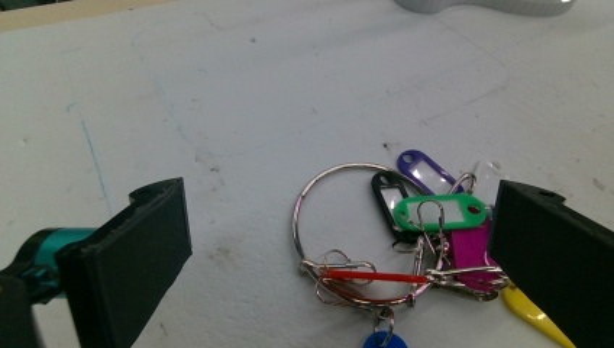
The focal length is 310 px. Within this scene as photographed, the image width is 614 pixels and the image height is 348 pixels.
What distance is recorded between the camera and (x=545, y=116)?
0.817ft

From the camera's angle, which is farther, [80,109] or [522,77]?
[522,77]

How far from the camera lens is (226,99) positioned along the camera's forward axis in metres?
0.230

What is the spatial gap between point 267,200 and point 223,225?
2.8 cm

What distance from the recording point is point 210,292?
15.0 cm

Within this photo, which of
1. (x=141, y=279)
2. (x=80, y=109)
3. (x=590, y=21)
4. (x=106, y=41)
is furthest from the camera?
(x=590, y=21)

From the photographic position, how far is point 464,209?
0.559 feet

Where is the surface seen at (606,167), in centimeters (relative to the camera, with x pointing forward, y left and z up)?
(22.0, -21.3, 0.4)

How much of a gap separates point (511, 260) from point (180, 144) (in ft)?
0.605

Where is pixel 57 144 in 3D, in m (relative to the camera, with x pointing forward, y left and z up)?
(0.193, 0.155, 0.018)

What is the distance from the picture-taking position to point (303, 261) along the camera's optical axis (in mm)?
155

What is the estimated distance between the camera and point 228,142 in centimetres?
20.5

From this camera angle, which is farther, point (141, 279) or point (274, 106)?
point (274, 106)

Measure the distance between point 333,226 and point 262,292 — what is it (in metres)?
0.052

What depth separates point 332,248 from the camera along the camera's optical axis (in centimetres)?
16.7

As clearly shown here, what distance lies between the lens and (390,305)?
0.147 meters

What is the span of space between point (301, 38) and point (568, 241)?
26.3 centimetres
